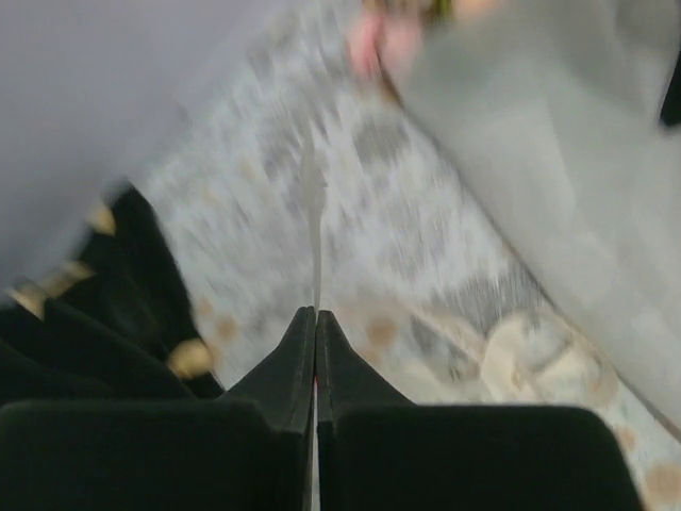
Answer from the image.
Camera-to-point at column 422, row 149 range?
[A] 468 mm
[B] 262 mm
Answer: [A]
Does the camera see the point at column 121, row 31 from a shorter distance than the point at column 680, row 344?
[A] Yes
[B] No
Answer: [B]
Between the point at column 422, row 149 and the point at column 375, row 104, what's the distance?
[A] 47 mm
[B] 77 mm
Answer: [B]
Need depth of the point at column 70, row 289 from the camera.
[A] 464 mm
[B] 720 mm
Answer: [A]
